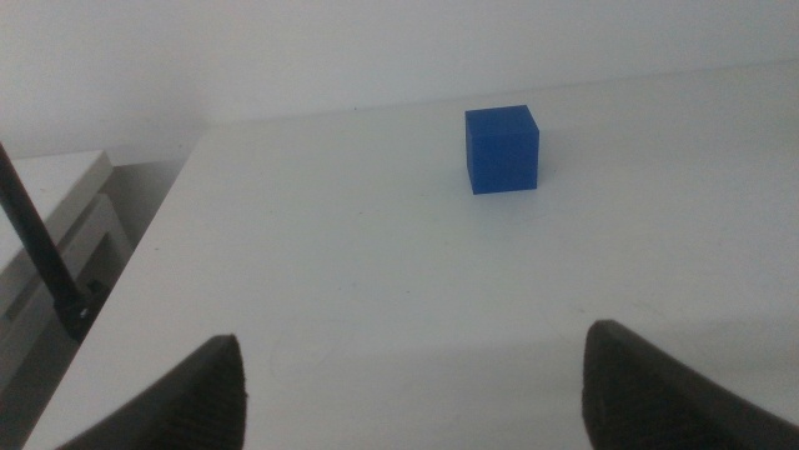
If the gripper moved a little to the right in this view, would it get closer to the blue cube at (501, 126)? yes
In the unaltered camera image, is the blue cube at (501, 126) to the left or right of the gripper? right
